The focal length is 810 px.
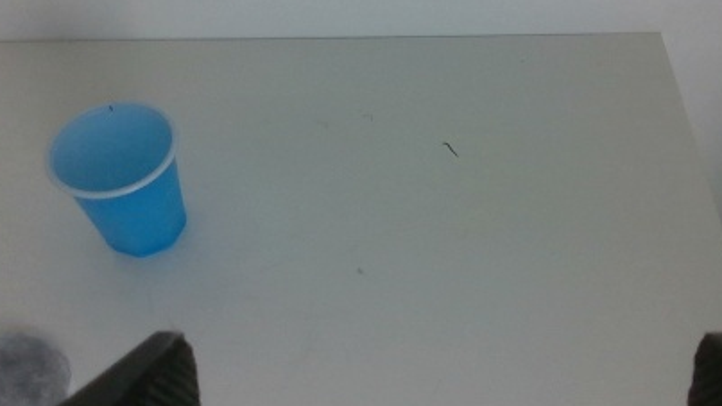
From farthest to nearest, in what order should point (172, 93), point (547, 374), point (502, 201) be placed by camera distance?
point (172, 93)
point (502, 201)
point (547, 374)

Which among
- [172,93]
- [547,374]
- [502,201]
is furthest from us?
[172,93]

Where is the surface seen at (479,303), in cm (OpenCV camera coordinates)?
(7.2, 6.1, 49.0)

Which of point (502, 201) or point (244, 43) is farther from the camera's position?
point (244, 43)

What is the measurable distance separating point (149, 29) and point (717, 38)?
0.458 meters

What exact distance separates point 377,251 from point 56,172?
194 millimetres

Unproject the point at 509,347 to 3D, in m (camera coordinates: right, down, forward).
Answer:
(0.086, 0.084, 0.470)

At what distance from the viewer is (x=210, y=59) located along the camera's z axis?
63.6 centimetres

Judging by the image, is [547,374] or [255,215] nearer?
[547,374]

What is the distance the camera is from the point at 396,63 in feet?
2.054

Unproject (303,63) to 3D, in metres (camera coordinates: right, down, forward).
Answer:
(-0.045, -0.109, 0.631)

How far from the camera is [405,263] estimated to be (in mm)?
510

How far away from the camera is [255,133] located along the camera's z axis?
0.587 metres

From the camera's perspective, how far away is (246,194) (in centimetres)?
55.2

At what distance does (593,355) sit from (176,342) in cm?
39.3

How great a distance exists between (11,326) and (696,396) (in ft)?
1.519

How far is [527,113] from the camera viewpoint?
1.921 ft

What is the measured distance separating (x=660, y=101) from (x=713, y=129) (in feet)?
0.617

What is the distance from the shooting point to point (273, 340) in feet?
1.584

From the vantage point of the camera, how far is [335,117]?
0.592 metres

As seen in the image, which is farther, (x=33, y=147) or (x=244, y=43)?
(x=244, y=43)

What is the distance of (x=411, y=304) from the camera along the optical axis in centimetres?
49.2

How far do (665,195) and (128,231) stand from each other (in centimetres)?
34.5
